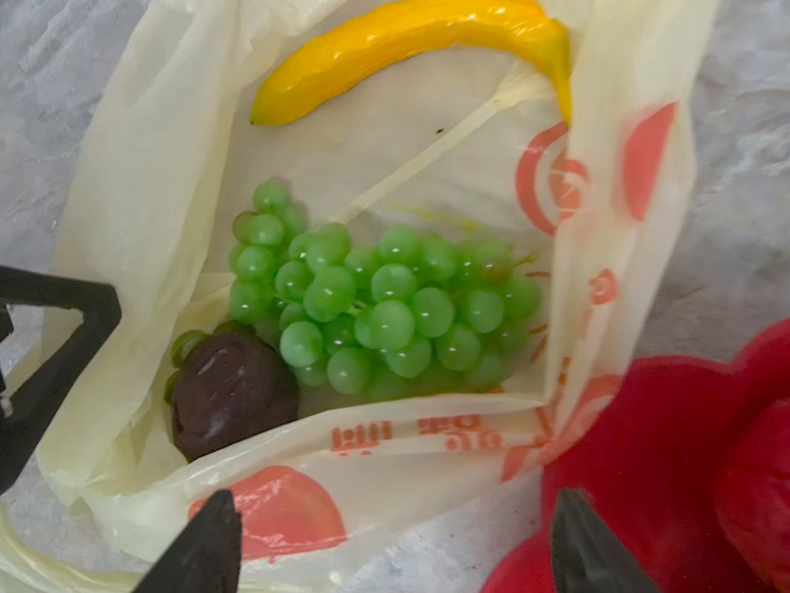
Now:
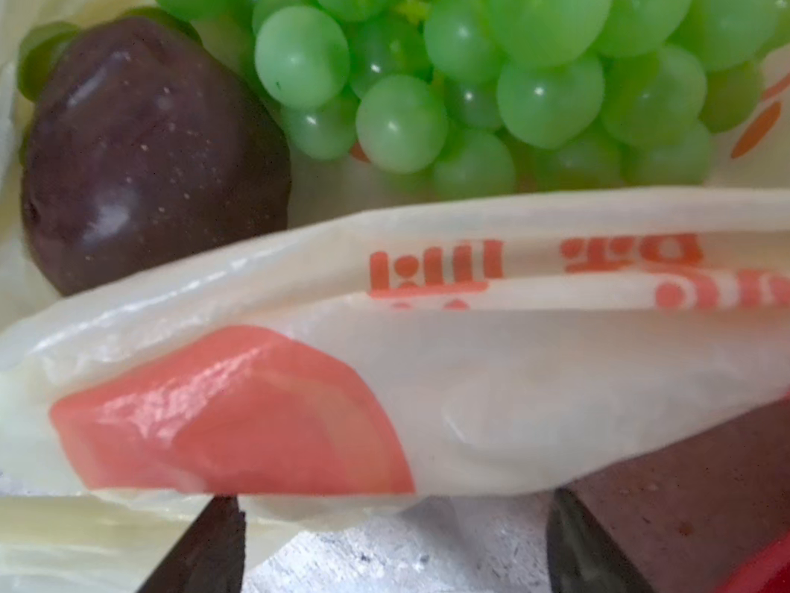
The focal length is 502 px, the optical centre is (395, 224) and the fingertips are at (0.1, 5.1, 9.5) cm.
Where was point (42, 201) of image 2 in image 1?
[185, 419]
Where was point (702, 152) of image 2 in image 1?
[495, 368]
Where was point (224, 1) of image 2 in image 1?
[267, 309]
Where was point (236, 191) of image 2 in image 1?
[271, 406]
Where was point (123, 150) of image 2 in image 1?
[223, 395]
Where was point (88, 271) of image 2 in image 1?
[205, 451]
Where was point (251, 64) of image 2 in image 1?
[278, 349]
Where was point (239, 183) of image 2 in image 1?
[272, 403]
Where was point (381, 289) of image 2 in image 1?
[337, 446]
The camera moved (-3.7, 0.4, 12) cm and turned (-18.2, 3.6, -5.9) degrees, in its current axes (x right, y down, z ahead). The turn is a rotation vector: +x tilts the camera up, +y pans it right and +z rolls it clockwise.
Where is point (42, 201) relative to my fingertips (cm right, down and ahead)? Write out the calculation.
In image 1: (185, 419)
Lens distortion: small
Corrected for the turn = (185, 419) rotated by (18.2, -3.6, 5.9) degrees = (151, 231)
Parallax in x = 151 - 42 = 109 px
Pixels from centre = 151 - 395 = -244 px
Depth = (focal length * move right - pixels from centre * move ahead) / parallax = (502 * (-3.7) - (-244) * 12) / 109 = (-1857.4 - (-2928)) / 109 = 1070.6 / 109 = 9.8 cm
Right of the camera = (x - centre x) * depth / focal length = (42 - 395) * 9.8 / 502 = -6.9 cm
Down from the camera = (y - centre y) * depth / focal length = (201 - 224) * 9.8 / 502 = -0.4 cm
From the fingertips = (right, down, depth) - fingertips = (-6.9, -0.4, 9.8) - (0.1, 5.1, 9.5) = (-7.0, -5.5, 0.3) cm
Between the fingers? no
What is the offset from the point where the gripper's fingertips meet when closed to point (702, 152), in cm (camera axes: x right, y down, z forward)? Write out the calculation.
In image 1: (495, 368)
Lens distortion: small
Corrected for the turn = (495, 368) rotated by (18.2, -3.6, 5.9) degrees = (453, 212)
Parallax in x = 453 - 702 = -249 px
Pixels from centre = 453 - 395 = 58 px
Depth = (focal length * move right - pixels from centre * move ahead) / parallax = (502 * (-3.7) - 58 * 12) / (-249) = (-1857.4 - 696) / (-249) = -2553.4 / (-249) = 10.3 cm
Right of the camera = (x - centre x) * depth / focal length = (702 - 395) * 10.3 / 502 = 6.3 cm
Down from the camera = (y - centre y) * depth / focal length = (152 - 224) * 10.3 / 502 = -1.5 cm
From the fingertips = (right, down, depth) - fingertips = (6.3, -1.5, 10.3) - (0.1, 5.1, 9.5) = (6.2, -6.6, 0.8) cm
Between the fingers? no
